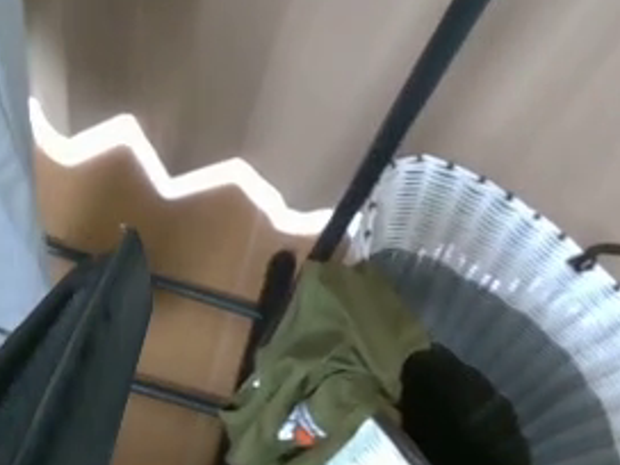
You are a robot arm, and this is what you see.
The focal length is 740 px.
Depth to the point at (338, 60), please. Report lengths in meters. 0.882m
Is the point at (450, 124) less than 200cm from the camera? yes
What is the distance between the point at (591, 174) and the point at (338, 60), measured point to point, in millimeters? 385mm
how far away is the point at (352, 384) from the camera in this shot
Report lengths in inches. 23.0in
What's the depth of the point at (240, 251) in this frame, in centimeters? 110.5cm
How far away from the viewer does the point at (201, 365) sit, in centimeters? 102.1cm
